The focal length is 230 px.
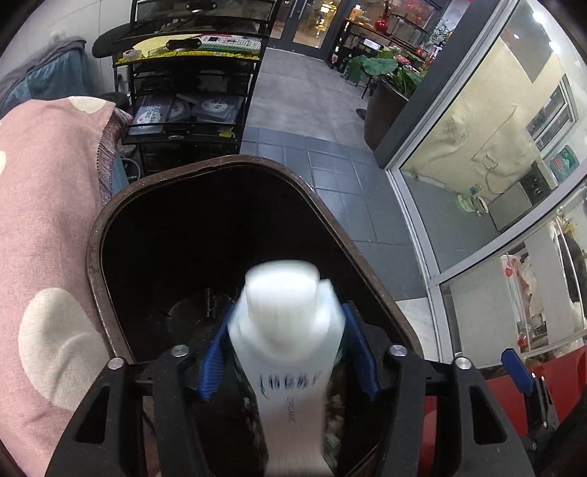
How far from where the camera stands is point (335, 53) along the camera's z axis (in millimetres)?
2848

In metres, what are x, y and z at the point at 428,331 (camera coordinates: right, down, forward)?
(0.664, 0.448, 0.938)

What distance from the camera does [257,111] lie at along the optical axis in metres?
1.64

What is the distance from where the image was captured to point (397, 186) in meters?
1.39

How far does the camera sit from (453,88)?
82.9cm

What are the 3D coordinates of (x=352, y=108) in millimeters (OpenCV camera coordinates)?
(649, -1437, 2219)

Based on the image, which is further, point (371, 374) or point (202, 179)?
point (202, 179)

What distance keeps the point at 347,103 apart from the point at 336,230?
8.541 feet

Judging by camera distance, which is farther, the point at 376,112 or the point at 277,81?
the point at 277,81

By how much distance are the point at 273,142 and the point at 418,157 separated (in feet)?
3.04

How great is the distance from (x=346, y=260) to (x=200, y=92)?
0.60m

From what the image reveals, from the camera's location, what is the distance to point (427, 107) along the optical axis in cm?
99.8

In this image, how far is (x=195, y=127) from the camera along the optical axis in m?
0.52

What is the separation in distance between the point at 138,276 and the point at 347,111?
2484 mm

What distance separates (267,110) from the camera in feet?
5.52

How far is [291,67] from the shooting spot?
2.49 meters

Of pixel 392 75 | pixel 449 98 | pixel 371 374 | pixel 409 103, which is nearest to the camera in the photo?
pixel 371 374

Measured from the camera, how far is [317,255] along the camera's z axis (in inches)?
9.42

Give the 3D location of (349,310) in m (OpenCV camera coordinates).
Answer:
(0.026, 0.033, 0.101)

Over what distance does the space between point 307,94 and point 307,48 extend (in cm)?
190.8

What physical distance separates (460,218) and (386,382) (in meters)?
1.85

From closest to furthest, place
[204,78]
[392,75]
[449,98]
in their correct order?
[204,78], [449,98], [392,75]

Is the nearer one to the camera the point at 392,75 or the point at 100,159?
the point at 100,159
